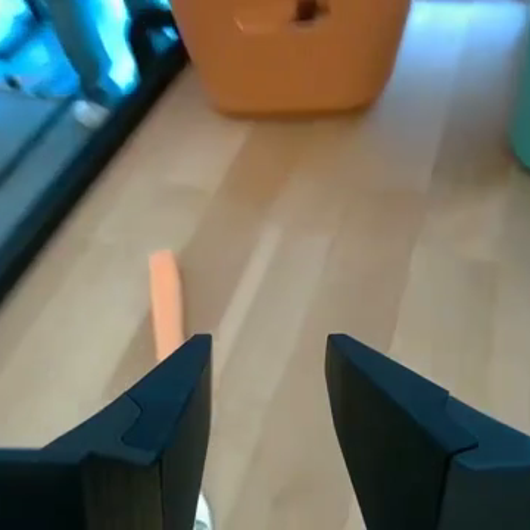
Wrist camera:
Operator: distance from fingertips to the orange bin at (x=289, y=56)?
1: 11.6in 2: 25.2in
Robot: 1
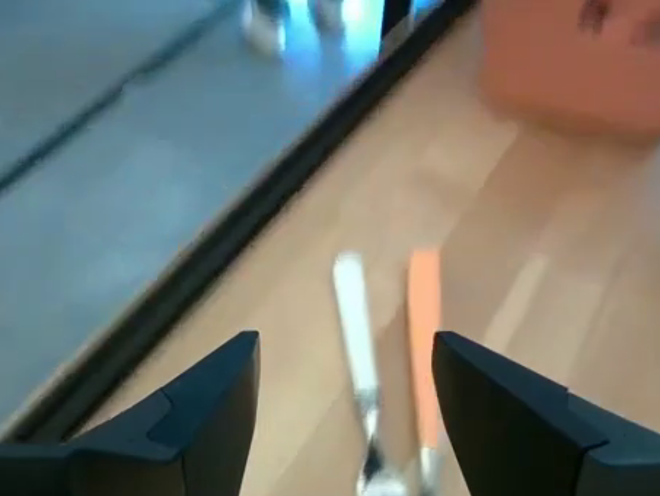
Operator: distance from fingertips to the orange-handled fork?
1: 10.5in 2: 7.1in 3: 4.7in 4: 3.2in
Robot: 2
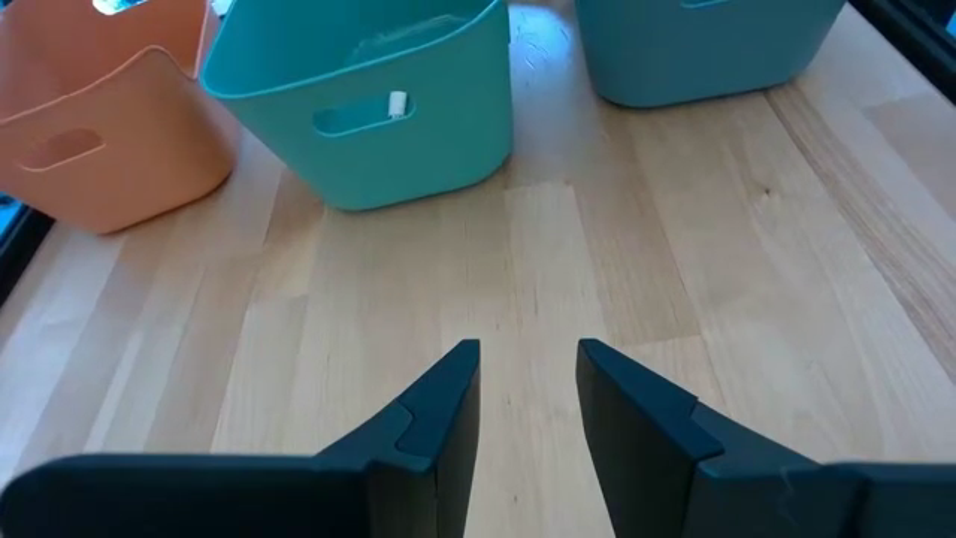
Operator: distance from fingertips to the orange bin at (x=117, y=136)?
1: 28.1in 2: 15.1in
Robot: 2
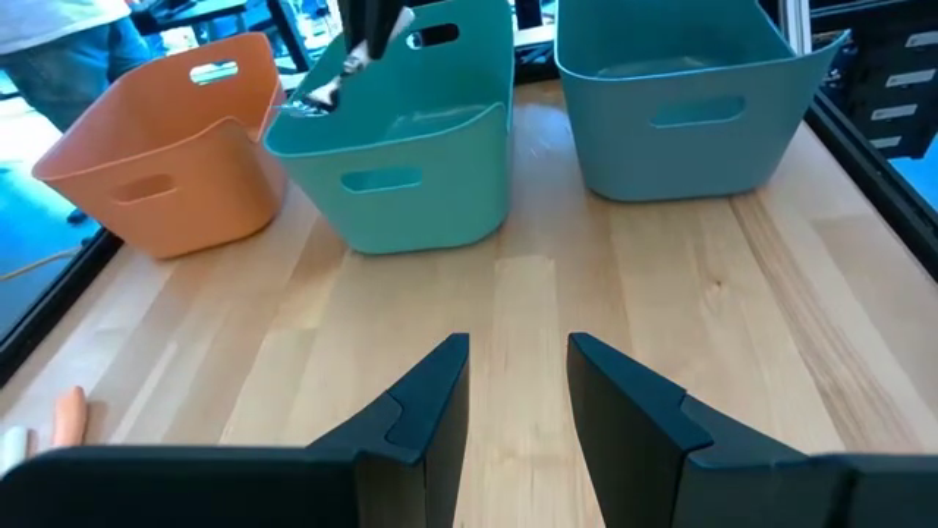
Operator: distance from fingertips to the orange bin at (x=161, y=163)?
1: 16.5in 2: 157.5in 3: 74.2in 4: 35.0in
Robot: 1
